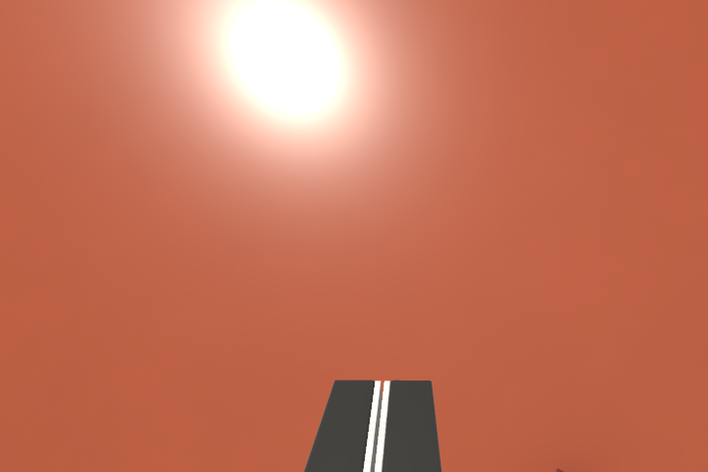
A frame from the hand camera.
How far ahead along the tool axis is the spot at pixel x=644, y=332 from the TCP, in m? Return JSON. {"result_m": 0.067}
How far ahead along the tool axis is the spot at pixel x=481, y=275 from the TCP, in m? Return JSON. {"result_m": 0.087}
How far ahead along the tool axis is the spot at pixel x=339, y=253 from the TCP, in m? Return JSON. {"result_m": 0.100}
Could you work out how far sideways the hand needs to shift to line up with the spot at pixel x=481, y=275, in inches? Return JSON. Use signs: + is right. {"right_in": 1.3}
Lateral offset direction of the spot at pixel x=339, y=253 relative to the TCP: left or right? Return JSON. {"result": "left"}
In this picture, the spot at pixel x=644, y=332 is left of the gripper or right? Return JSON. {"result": "right"}
